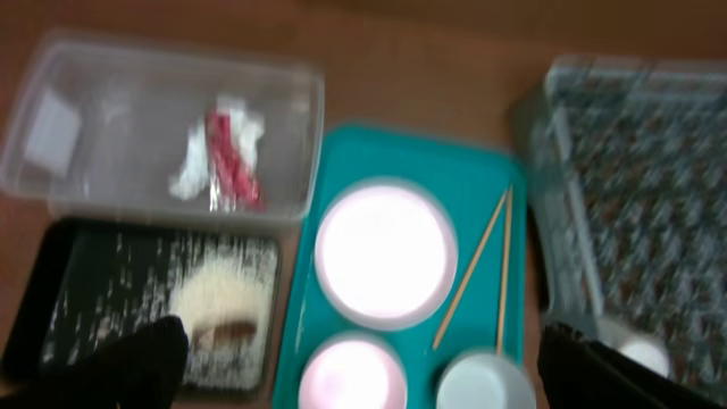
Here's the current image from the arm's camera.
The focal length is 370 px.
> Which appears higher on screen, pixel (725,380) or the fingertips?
The fingertips.
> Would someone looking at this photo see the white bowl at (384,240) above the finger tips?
Yes.
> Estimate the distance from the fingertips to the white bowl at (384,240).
404 mm.
